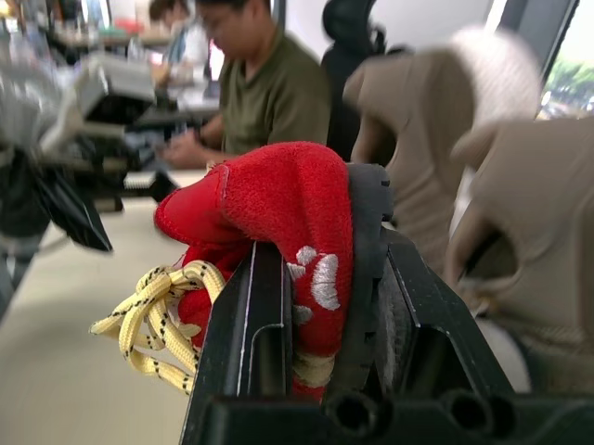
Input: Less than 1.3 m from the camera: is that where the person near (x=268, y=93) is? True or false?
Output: True
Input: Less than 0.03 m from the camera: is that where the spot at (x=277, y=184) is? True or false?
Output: False
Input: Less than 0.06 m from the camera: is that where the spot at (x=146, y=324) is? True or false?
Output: False
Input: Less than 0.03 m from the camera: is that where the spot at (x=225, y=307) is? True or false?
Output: False
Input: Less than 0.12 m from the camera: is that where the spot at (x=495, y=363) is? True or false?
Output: True
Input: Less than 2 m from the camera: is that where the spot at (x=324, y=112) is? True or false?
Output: True
